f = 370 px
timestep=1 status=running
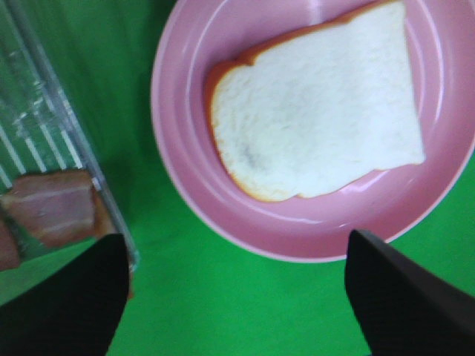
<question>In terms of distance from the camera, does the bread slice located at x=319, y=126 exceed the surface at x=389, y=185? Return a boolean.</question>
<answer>False</answer>
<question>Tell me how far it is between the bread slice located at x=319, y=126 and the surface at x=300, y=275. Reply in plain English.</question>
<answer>About 12.7 cm apart.</answer>
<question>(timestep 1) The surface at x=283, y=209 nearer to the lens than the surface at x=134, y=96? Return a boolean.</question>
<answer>False</answer>
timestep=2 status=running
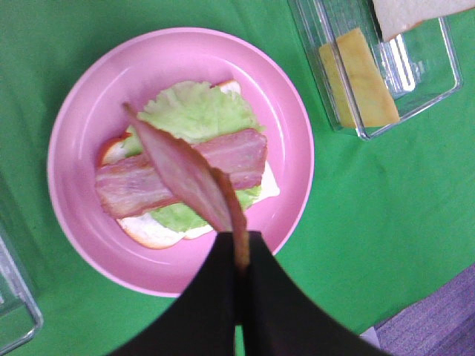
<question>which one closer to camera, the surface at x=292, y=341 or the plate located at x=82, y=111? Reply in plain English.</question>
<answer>The surface at x=292, y=341 is nearer.</answer>
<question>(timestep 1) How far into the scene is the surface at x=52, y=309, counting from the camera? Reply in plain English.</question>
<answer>Depth: 7.5 cm.</answer>
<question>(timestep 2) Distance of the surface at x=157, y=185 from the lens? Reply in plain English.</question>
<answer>Depth: 27.1 cm.</answer>
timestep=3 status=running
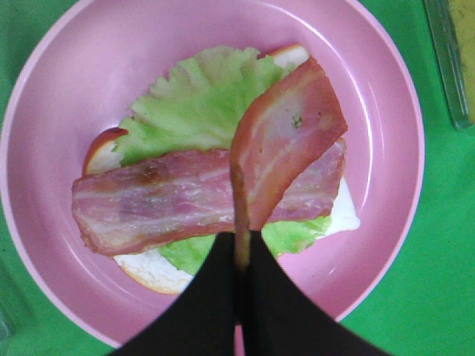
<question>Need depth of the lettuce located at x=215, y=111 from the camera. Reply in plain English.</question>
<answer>I'd estimate 17.8 cm.</answer>
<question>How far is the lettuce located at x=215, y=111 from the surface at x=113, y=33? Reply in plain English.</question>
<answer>Looks like 6.0 cm.</answer>
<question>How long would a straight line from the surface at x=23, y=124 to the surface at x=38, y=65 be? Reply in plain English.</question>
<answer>Best guess: 2.8 cm.</answer>
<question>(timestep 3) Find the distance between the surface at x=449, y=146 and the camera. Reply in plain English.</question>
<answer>23.6 cm, roughly.</answer>
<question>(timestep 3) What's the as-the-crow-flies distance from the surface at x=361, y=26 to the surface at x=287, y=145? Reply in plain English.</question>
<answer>Best guess: 7.4 cm.</answer>
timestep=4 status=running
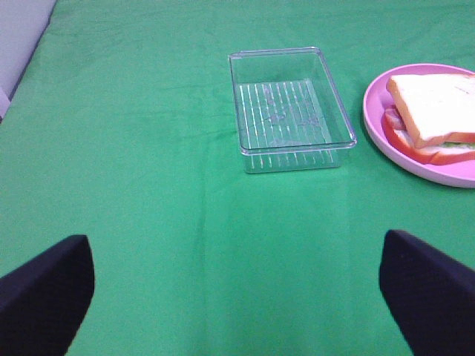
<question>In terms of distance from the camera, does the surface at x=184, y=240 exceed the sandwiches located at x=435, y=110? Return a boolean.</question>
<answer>False</answer>
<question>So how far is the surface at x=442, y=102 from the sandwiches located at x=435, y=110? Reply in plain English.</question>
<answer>Around 2.2 cm, point to point.</answer>
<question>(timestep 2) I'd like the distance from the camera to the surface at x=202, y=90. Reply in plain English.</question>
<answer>28.7 cm from the camera.</answer>
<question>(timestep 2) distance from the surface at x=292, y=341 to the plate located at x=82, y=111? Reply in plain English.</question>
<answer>Estimated: 24.4 cm.</answer>
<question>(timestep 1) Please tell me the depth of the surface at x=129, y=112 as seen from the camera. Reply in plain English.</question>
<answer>Estimated at 22.2 cm.</answer>
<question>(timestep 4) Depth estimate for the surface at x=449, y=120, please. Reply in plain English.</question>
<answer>That's 44.5 cm.</answer>
